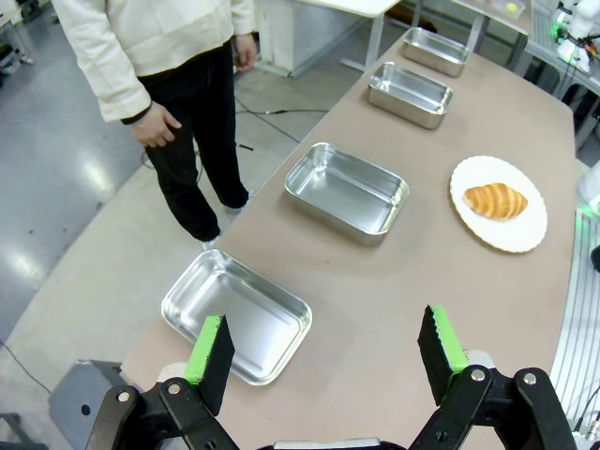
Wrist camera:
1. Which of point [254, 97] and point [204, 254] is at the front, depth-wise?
point [204, 254]
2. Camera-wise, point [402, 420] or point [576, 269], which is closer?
point [402, 420]
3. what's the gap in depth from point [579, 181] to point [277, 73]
1.418 m
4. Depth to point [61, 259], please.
1.507 m
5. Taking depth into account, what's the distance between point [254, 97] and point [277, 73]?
0.301 m
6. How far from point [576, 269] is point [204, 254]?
0.875 m
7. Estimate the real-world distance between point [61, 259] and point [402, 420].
1.802 m
